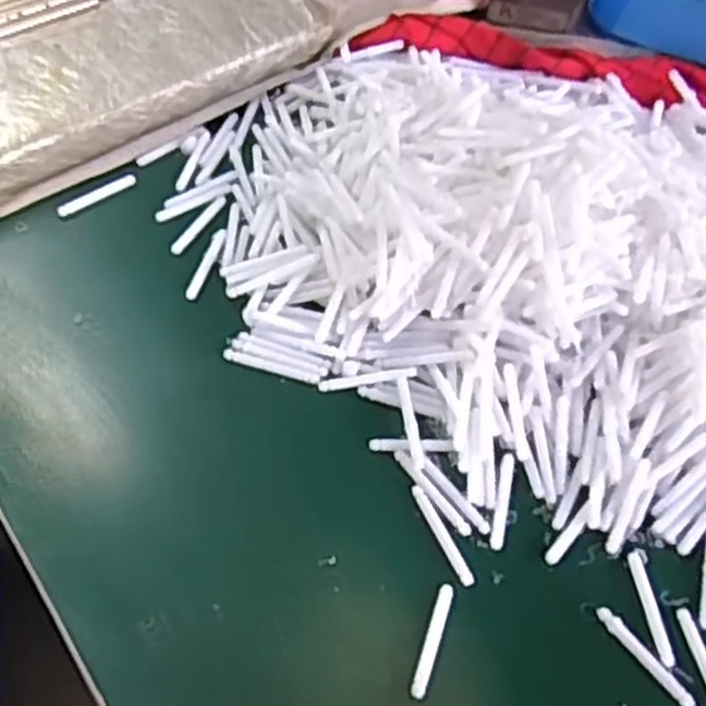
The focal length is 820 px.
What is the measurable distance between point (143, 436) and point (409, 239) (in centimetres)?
19.9

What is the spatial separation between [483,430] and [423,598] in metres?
0.109

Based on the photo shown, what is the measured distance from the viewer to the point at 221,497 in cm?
44.1

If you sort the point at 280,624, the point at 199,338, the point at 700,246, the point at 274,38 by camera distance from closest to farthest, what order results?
the point at 280,624 < the point at 199,338 < the point at 700,246 < the point at 274,38

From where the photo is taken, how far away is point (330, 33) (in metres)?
0.636

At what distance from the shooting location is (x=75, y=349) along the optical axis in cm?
47.1

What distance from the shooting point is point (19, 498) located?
41.3 centimetres

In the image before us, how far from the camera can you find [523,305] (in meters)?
0.514

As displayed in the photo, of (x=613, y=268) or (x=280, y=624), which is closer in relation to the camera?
(x=280, y=624)

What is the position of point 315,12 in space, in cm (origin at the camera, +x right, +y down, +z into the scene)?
(-3.0, -25.6, 62.8)

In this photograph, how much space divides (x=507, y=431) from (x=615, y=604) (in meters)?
0.108

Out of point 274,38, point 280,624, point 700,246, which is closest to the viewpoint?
point 280,624

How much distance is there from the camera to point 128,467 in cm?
43.9

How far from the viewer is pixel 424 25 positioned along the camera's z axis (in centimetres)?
66.4

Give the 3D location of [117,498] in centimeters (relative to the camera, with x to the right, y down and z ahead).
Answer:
(-12.7, 7.8, 42.8)

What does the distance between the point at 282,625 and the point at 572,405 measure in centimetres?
21.8

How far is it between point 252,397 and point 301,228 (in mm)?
128

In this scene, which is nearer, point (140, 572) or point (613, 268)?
point (140, 572)

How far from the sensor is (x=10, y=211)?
1.703 ft

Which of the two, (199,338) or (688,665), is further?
(199,338)

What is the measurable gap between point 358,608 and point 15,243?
1.012ft

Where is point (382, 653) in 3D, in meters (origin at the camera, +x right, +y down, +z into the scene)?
(0.014, 0.149, 0.406)

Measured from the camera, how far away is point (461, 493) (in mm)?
464
